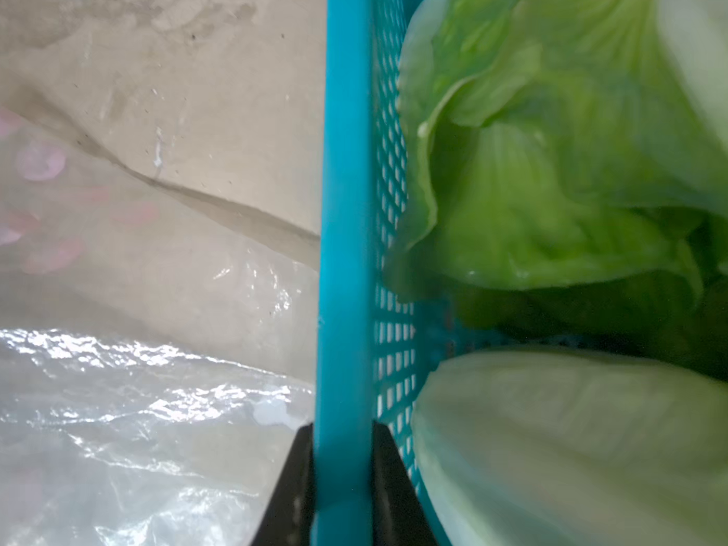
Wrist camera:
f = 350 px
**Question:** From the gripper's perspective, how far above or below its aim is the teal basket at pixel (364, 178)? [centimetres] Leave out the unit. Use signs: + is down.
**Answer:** -6.1

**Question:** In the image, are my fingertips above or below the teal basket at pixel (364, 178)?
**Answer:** below

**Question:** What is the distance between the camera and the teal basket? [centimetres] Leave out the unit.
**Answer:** 9.2

